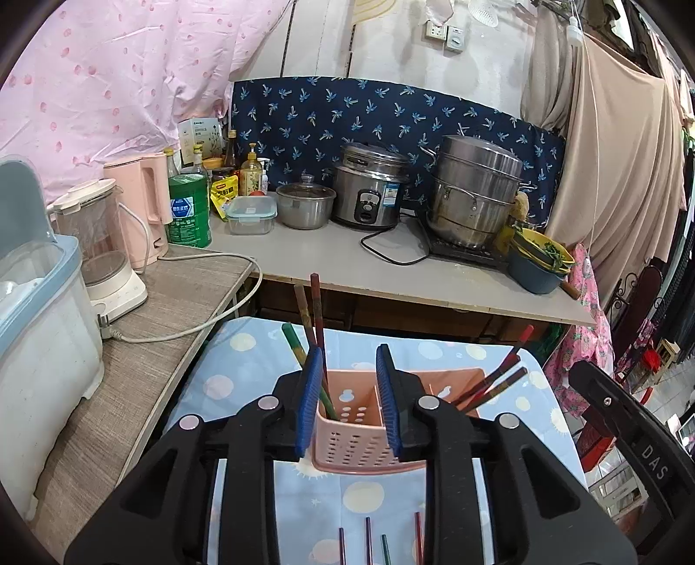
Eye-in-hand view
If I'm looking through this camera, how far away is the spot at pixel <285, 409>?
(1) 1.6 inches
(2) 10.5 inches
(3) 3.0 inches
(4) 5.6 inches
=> (3) 3.0 inches
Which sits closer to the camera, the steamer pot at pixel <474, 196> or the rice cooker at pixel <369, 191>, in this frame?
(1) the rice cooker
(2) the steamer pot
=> (2) the steamer pot
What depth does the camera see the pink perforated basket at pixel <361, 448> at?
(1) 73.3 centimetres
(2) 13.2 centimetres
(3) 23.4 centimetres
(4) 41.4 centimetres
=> (3) 23.4 centimetres
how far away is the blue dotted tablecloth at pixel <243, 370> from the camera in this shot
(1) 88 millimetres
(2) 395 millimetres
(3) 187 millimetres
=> (2) 395 millimetres
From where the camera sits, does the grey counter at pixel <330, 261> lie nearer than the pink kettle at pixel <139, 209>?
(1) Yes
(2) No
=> (2) No
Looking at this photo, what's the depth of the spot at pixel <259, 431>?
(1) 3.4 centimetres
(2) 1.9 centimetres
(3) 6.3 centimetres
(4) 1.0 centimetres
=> (3) 6.3 centimetres
